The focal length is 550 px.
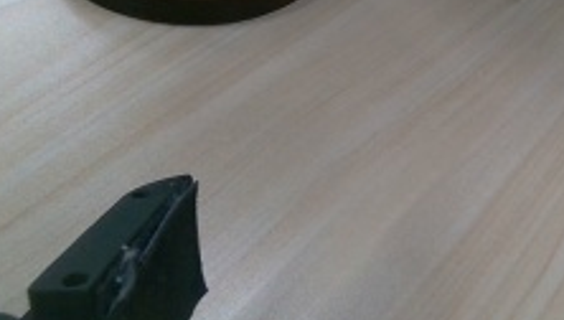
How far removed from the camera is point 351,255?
0.141 metres

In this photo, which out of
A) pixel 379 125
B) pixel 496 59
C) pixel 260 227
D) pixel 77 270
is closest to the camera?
pixel 77 270

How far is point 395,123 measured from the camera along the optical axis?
0.555 feet

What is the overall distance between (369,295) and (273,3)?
0.351ft

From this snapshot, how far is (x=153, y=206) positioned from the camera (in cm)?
8.5

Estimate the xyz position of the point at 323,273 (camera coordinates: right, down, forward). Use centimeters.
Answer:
(1.1, 2.8, 13.8)

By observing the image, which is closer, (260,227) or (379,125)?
(260,227)

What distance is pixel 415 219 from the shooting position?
14.9 cm

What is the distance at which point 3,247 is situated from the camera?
0.137 meters

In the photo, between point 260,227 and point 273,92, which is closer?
point 260,227

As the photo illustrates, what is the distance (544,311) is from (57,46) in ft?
0.527

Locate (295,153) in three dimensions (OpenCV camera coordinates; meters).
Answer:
(0.005, -0.002, 0.160)

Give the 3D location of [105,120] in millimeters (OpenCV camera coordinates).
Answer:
(-49, -11, 162)

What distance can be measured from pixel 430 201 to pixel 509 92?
5.7 centimetres

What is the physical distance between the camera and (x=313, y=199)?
151mm

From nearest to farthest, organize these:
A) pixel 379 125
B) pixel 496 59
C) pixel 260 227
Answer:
pixel 260 227 < pixel 379 125 < pixel 496 59

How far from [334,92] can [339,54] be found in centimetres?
1.8

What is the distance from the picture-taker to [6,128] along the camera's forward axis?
0.519 feet

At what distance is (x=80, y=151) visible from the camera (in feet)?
0.509

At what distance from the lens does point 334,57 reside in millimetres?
184

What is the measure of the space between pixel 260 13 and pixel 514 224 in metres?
0.108

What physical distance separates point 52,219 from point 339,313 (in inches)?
2.93
